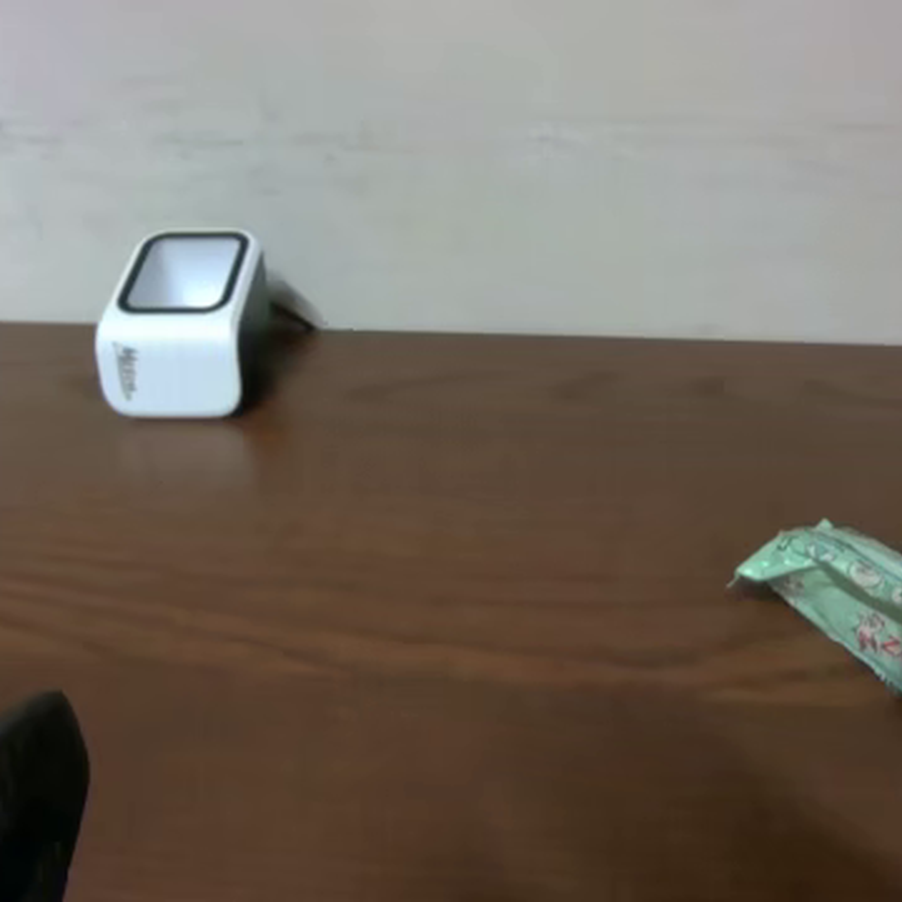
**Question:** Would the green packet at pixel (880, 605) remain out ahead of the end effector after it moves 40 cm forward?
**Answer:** no

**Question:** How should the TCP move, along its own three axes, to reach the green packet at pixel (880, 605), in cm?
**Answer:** right 14.9, down 10.7 and forward 17.9

